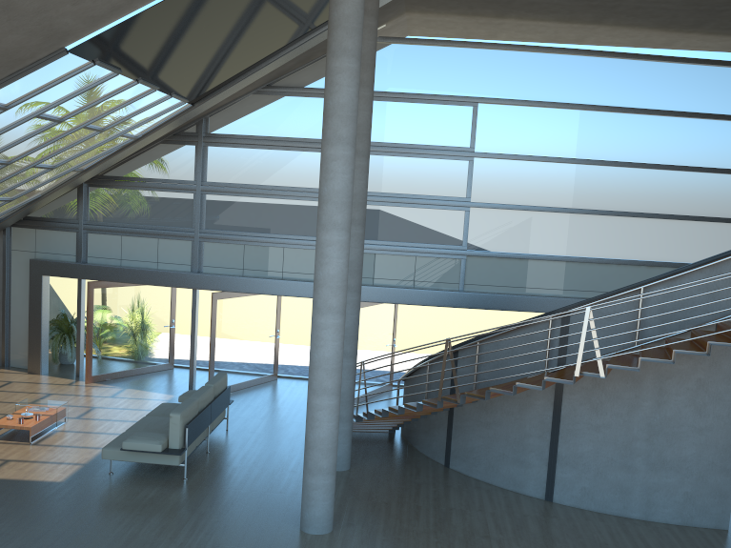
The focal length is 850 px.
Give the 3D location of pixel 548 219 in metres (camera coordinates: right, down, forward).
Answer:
(3.35, -0.99, 15.58)

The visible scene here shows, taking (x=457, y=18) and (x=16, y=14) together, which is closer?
(x=16, y=14)

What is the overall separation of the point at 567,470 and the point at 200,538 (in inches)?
190

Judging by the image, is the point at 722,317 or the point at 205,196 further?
the point at 205,196

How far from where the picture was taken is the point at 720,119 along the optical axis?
15.7 metres

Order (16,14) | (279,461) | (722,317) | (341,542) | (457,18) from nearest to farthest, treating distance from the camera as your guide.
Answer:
(16,14) → (341,542) → (722,317) → (279,461) → (457,18)

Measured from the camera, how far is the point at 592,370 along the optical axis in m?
9.82

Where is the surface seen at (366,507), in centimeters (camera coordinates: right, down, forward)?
(1, 293, 1049)

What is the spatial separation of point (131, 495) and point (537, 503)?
5209 mm

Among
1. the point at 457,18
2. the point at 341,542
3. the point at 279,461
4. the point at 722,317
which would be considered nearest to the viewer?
the point at 341,542

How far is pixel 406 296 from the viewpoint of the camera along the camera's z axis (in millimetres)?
15335

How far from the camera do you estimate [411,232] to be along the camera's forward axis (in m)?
15.5

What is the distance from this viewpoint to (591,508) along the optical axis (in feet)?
35.7

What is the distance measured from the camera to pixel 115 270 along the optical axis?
1597cm

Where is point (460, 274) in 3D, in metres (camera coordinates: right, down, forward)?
(1.75, 0.02, 15.57)

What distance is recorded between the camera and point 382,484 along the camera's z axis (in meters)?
11.4

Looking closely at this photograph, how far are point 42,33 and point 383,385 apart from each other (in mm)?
10218

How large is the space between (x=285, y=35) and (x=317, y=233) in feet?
15.2

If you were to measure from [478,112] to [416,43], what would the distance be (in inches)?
65.5

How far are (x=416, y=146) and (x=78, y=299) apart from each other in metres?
7.19

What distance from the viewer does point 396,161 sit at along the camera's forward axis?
608 inches

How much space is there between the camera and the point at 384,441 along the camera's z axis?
1346 centimetres
